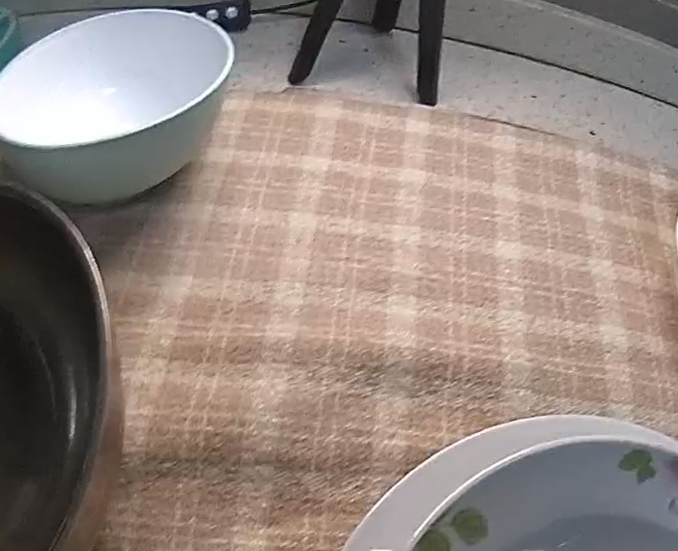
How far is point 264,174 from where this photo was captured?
0.28 meters

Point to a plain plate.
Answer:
(363, 548)

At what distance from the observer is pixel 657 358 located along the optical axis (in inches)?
9.48

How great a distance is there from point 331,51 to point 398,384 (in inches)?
10.68

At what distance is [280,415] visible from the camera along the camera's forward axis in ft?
0.69

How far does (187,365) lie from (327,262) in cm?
7.3

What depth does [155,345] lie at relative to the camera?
0.22 meters

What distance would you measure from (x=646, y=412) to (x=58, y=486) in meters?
0.23

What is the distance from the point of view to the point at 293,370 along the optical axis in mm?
220

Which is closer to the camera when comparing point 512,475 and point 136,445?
point 512,475

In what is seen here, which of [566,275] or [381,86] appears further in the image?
[381,86]

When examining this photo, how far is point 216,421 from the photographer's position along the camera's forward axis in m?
0.21

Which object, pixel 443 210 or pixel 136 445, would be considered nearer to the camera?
pixel 136 445

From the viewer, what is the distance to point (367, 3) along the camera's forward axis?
1.342 feet

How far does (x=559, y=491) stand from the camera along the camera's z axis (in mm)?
166

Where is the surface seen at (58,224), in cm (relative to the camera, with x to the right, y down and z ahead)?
(-8.3, -1.9, 16.3)

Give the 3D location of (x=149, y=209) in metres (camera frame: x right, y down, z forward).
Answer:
(-0.087, -0.033, 0.263)

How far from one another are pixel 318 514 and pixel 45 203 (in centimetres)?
13.7

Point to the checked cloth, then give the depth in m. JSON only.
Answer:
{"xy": [324, 277], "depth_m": 0.247}
